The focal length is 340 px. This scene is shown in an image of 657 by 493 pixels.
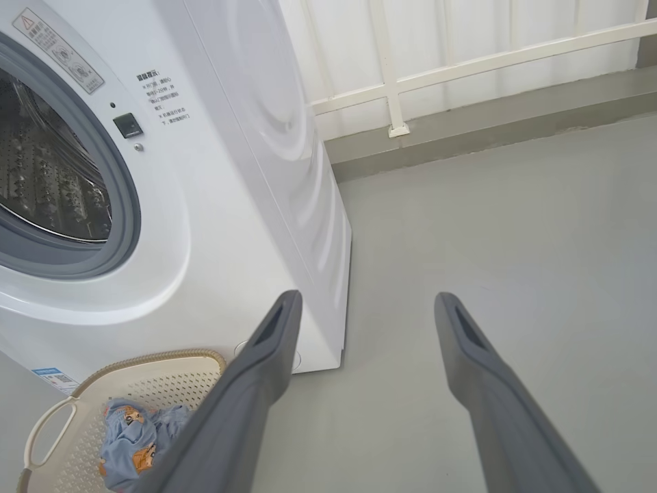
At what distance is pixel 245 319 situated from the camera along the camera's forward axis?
492mm

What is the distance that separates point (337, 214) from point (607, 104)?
2.710ft

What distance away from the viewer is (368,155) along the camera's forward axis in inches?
41.13

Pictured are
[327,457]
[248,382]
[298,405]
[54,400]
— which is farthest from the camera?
[54,400]

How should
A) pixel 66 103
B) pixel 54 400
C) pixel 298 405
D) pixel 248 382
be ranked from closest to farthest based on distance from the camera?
pixel 248 382 → pixel 66 103 → pixel 298 405 → pixel 54 400

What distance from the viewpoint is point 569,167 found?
0.777 metres

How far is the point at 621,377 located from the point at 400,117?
91.2 cm

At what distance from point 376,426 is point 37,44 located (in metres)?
0.570

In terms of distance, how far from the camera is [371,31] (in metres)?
0.970

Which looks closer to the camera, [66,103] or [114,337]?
[66,103]

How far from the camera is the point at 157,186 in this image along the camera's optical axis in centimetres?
39.2

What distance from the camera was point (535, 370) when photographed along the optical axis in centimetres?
44.5

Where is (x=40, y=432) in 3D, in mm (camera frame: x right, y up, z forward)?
(-410, -265, 493)

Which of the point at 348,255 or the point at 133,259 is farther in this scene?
the point at 348,255

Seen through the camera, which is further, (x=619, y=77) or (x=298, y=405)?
(x=619, y=77)

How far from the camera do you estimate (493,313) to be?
541 millimetres

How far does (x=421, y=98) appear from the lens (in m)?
1.125

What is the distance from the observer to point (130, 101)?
33.7 centimetres

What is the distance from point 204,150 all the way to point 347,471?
425 mm

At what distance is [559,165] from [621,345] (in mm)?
544

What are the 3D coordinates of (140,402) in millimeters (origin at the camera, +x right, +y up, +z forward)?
(-316, -263, 590)

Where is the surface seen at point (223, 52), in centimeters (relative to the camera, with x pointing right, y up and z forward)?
(-10.8, 20.2, 35.5)

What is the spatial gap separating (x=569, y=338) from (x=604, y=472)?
179mm
